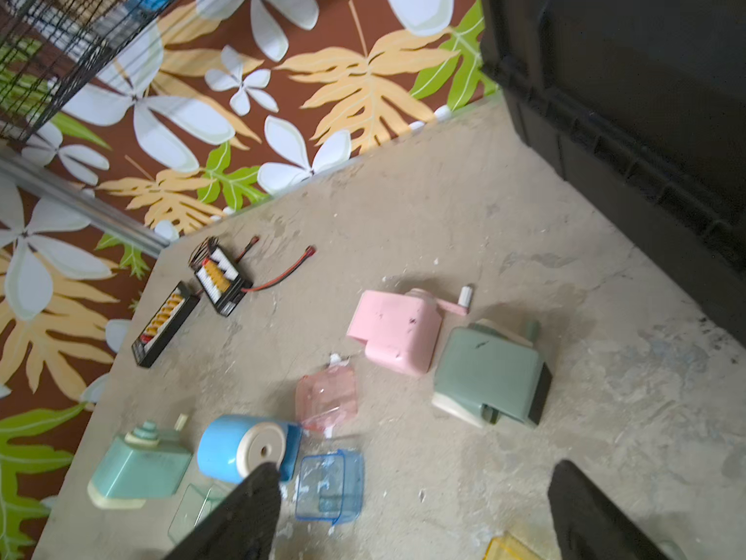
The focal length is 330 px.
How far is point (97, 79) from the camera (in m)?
0.493
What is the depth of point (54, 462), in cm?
59.2
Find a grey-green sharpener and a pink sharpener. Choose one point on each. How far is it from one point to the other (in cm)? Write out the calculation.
Grey-green sharpener: pixel (493, 375), depth ≈ 24.6 cm
Pink sharpener: pixel (396, 323), depth ≈ 30.9 cm
Gap across the image ≈ 8.2 cm
Depth gap = 30.9 - 24.6 = 6.3 cm
Straight-line distance = √(gap across the image² + depth gap²) = √(8.2² + 6.3²) = 10.3 cm
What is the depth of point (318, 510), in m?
0.330
